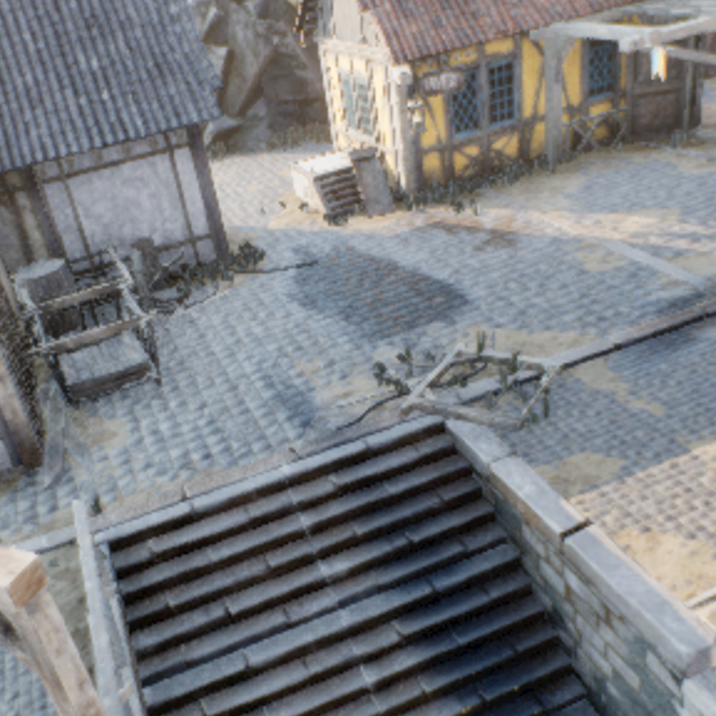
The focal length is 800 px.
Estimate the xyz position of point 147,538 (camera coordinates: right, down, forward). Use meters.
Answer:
(-2.48, 2.11, 9.03)

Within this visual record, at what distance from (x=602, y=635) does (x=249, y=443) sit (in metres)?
4.70

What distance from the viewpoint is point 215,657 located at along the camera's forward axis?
8524 mm

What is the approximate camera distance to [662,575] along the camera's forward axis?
752 cm

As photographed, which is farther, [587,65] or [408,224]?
[587,65]

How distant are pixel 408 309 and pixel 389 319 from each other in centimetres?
42

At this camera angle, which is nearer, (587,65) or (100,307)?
(100,307)

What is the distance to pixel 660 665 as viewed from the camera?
725 cm

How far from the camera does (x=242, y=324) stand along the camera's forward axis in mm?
13370

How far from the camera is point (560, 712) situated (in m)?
8.78

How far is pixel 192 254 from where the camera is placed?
15.6 m

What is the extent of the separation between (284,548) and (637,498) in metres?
3.89

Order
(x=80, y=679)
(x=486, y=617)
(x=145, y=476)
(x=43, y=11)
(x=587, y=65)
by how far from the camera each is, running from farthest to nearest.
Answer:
(x=587, y=65) > (x=43, y=11) > (x=145, y=476) > (x=486, y=617) > (x=80, y=679)

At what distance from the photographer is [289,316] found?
526 inches

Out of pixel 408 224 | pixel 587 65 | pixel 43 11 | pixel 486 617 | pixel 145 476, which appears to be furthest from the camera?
pixel 587 65

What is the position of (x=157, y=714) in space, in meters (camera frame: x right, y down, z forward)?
(-2.16, 3.81, 8.19)

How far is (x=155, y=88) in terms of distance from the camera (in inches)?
540

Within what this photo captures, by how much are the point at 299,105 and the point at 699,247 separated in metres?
14.3

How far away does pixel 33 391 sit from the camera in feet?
39.2

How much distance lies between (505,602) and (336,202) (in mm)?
10499

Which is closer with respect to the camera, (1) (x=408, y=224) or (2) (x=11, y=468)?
(2) (x=11, y=468)

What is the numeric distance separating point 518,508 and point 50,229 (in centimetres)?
1000

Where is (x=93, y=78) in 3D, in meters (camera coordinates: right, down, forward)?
(-4.59, -4.79, 13.50)
